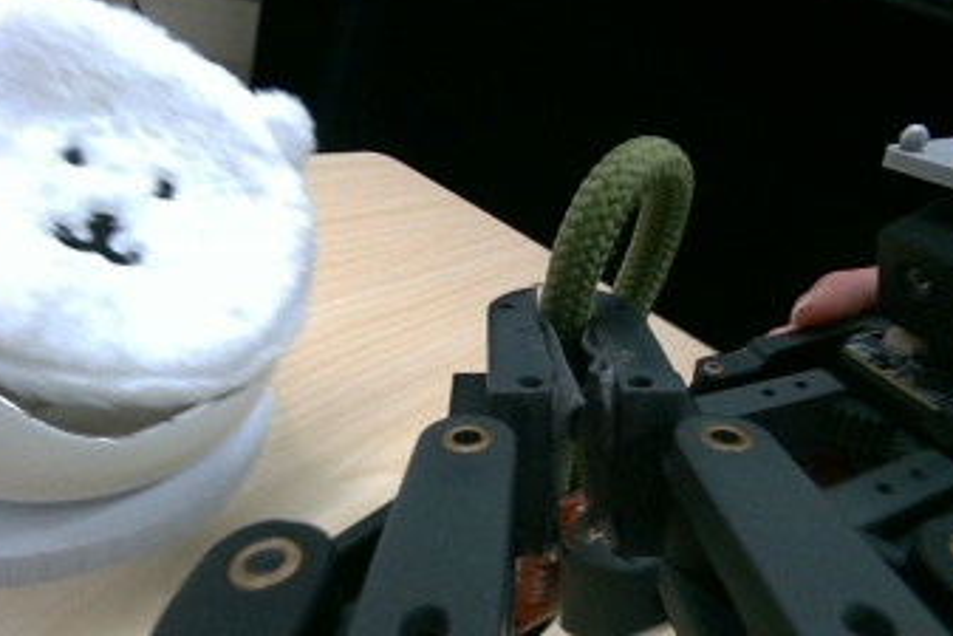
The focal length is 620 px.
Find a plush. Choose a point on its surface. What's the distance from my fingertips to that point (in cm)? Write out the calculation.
Where the fingertips would meet: at (561, 338), depth ≈ 11.4 cm
Plush: at (111, 207), depth ≈ 19.3 cm
Ahead = object depth - fingertip depth = 19.3 - 11.4 = 7.9 cm
Right of the fingertips ≈ -13.5 cm
Down from the fingertips ≈ -3.6 cm
Distance = √(ahead² + right² + down²) = √(7.9² + (-13.5)² + (-3.6)²) = 16.1 cm
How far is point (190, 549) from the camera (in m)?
0.232
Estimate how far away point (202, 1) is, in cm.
148.2
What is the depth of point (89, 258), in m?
0.183
